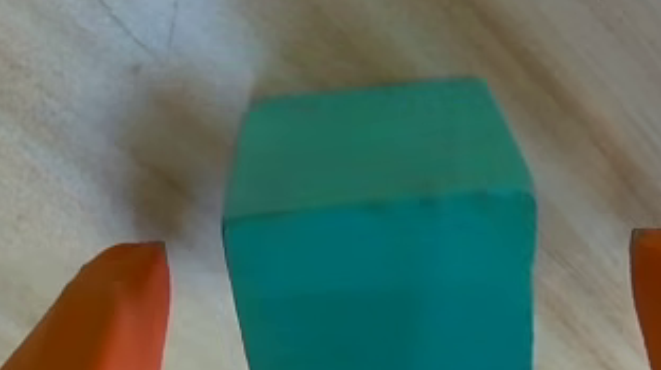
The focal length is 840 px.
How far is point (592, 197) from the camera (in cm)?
15.1
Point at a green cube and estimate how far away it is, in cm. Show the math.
Pixel: (378, 204)
Edge pixels: (232, 278), (534, 245)
Size in the image = sqrt((534 - 232)^2 + (278 - 245)^2) = 304 px
True size: about 3.9 cm
Depth = focal length * true size / size in the image = 840 * 3.9 / 304 = 10.8 cm
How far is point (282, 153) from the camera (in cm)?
12.0
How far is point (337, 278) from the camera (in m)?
0.110
